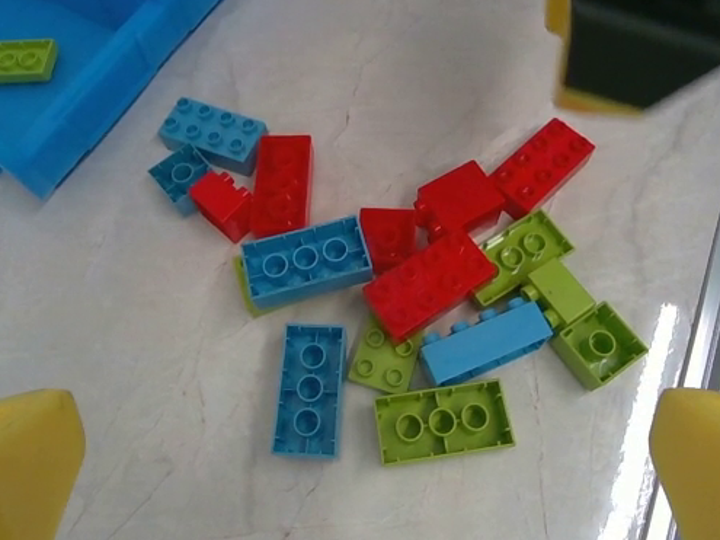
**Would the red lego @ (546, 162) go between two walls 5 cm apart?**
yes

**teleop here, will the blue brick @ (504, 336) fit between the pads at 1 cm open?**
no

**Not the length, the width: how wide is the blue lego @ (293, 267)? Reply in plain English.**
I'd estimate 3.4 cm.

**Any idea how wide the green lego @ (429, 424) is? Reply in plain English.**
Around 3.1 cm, I'd say.

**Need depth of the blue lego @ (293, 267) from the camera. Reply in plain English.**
Looks like 29.4 cm.

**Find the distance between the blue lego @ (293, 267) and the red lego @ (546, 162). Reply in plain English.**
About 16.2 cm.

